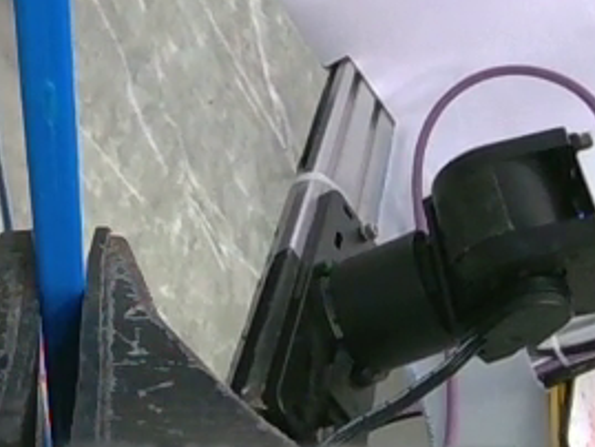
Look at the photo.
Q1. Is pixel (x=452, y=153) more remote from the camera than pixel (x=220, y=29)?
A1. Yes

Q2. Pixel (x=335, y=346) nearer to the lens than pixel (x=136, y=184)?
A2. No

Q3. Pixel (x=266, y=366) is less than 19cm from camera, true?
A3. No

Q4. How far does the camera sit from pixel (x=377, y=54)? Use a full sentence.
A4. In camera coordinates, pixel (x=377, y=54) has a depth of 76.7cm.

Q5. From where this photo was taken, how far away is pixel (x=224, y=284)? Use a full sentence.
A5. From where the picture was taken, pixel (x=224, y=284) is about 46.6cm away.

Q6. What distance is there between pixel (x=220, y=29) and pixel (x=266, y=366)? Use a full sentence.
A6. The real-world distance between pixel (x=220, y=29) and pixel (x=266, y=366) is approximately 22.8cm.

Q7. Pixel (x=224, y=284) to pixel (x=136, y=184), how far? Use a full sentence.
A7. The real-world distance between pixel (x=224, y=284) and pixel (x=136, y=184) is approximately 6.8cm.

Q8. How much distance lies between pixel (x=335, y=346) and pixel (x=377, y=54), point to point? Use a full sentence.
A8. As the crow flies, pixel (x=335, y=346) to pixel (x=377, y=54) is 33.0cm.

